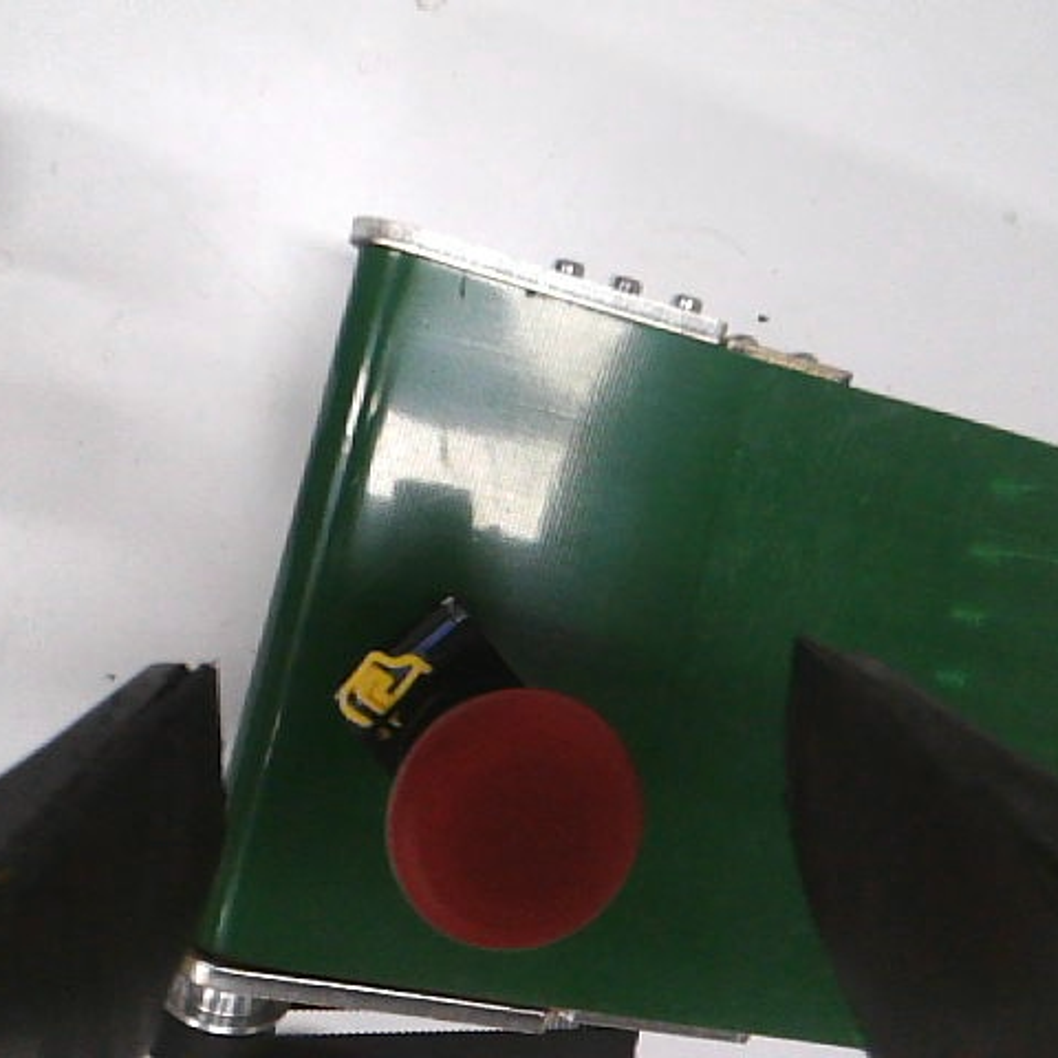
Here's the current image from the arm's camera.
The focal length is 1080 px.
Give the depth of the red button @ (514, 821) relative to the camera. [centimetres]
roughly 16.7 centimetres
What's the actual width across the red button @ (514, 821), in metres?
roughly 0.041 metres
